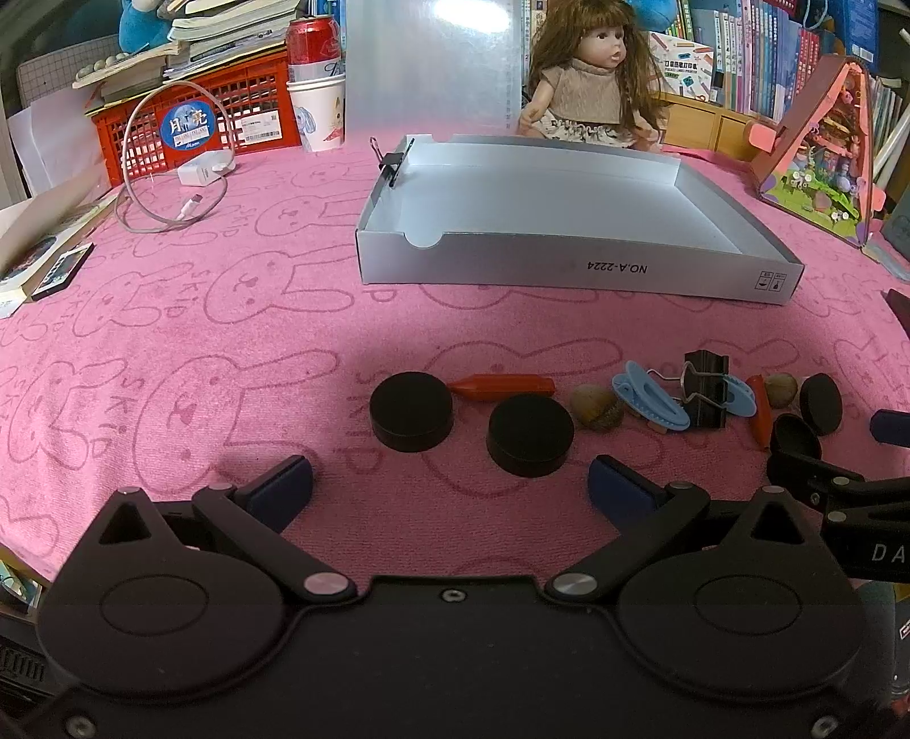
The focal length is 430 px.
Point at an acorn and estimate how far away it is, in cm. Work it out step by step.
Pixel: (595, 406)
Edges: (589, 428), (602, 387)
Size in pixels = sqrt((602 - 589)^2 + (428 - 387)^2) = 43 px
Actual size ≈ 1.8 cm
Depth = focal length * actual size / size in pixels = 430 * 1.8 / 43 = 18.0 cm
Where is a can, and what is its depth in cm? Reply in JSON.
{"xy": [314, 39], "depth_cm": 37.3}
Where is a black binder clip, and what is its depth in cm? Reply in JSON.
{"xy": [390, 162], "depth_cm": 31.1}
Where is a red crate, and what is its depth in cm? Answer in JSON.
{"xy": [254, 86], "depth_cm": 45.5}
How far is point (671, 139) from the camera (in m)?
0.53
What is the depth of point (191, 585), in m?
0.05
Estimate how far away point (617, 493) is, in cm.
11.9
